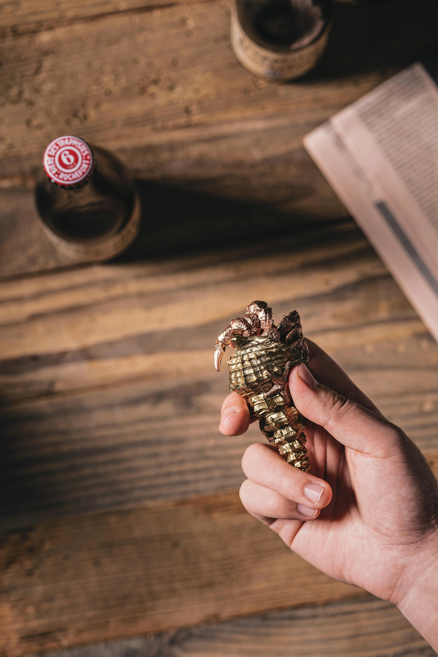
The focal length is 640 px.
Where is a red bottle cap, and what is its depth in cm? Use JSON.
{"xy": [68, 161], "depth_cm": 37.5}
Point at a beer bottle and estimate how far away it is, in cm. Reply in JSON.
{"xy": [87, 200], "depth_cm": 41.7}
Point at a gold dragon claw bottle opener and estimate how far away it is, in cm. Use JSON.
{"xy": [268, 374], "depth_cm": 35.2}
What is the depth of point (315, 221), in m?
0.484
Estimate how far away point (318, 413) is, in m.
0.369
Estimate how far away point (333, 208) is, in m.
0.484
